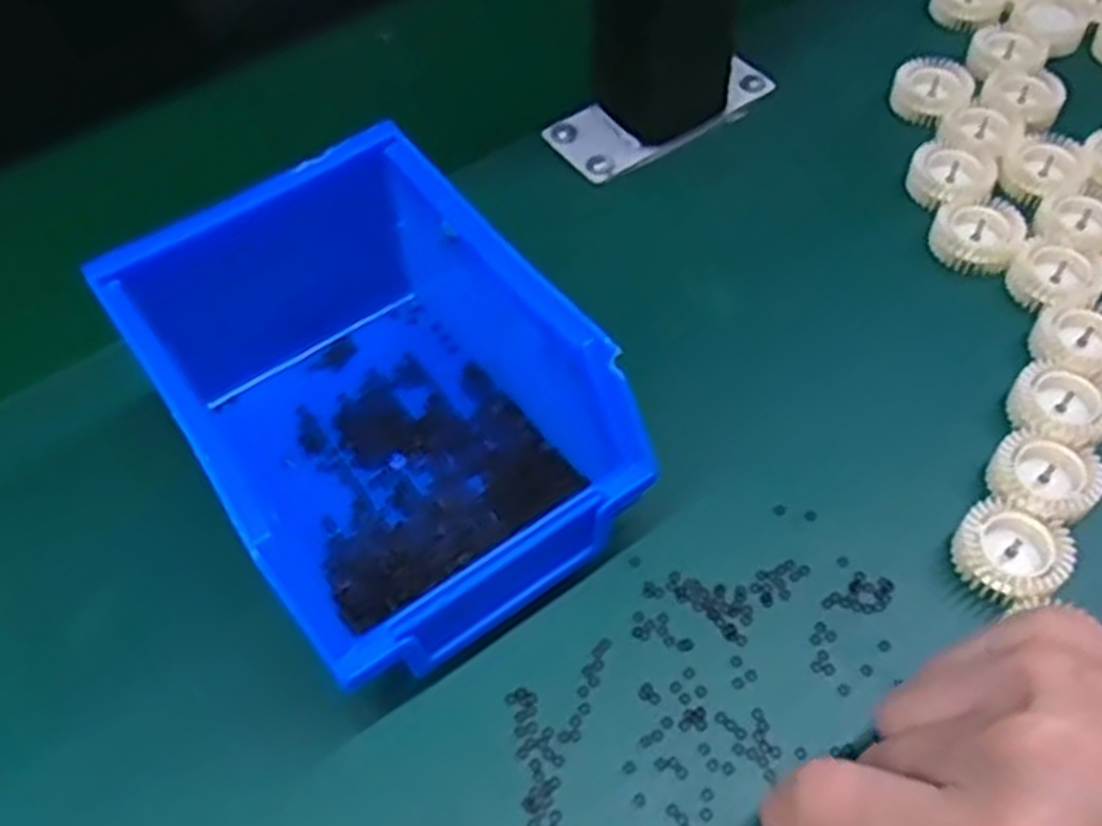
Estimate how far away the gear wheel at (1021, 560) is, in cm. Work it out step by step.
Endpoints: (955, 532), (1068, 580)
Actual size ≈ 3.7 cm
Size in pixels = sqrt((1068 - 955)^2 + (580 - 532)^2) = 123 px
Focal length ≈ 980 px
Depth = focal length * actual size / size in pixels = 980 * 3.7 / 123 = 29.5 cm
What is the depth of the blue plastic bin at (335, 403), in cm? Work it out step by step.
Endpoints: (269, 179), (527, 606)
Actual size ≈ 15.1 cm
Size in pixels = sqrt((527 - 269)^2 + (606 - 179)^2) = 499 px
Depth = focal length * actual size / size in pixels = 980 * 15.1 / 499 = 29.7 cm
